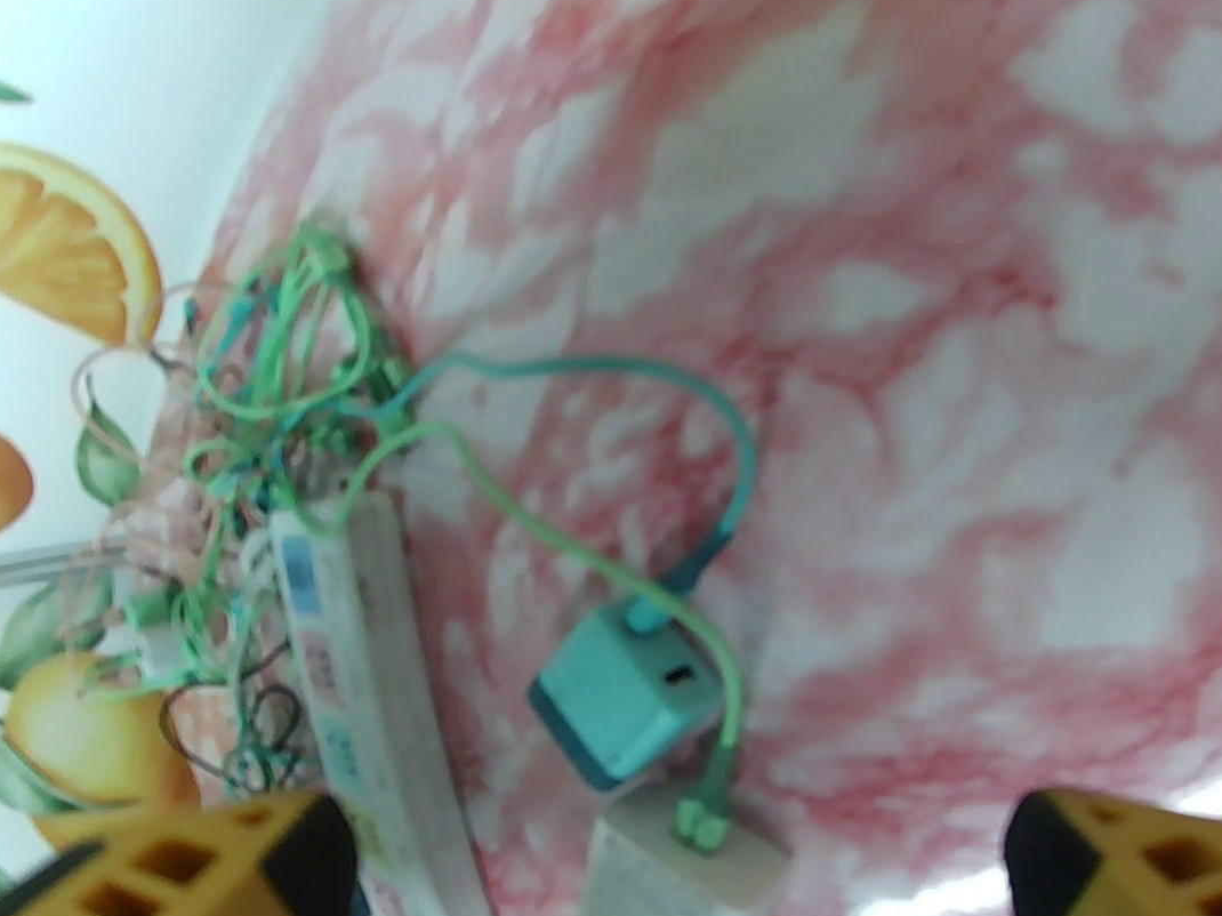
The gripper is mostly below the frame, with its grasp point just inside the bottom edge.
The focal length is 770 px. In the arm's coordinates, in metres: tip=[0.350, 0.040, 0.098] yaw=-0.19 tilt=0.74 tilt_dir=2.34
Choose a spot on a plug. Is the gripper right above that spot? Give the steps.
Plug: pixel (617, 697)
Spot straight below the gripper: (941, 665)
Error right in the picture ≈ -0.079 m
Error up in the picture ≈ -0.015 m
Picture right, in the arm's axes = (cos(yaw), sin(yaw)) = (cos(-0.19), sin(-0.19)) = (0.982, -0.189)
Picture up, in the arm's axes = (-sin(yaw), cos(yaw)) = (0.189, 0.982)
Move = error right * picture right + error up * picture up = -0.079 * (0.982, -0.189) + (-0.015) * (0.189, 0.982) = (-0.080, 0.000) m
Goal = tip + move = (0.350, 0.040) + (-0.080, 0.000) = (0.270, 0.040) m
Length of the move = sqrt((-0.080)^2 + 0.000^2) = 0.080 m
Lined up (within 0.02 m)? 0.080 >= 0.02, so no
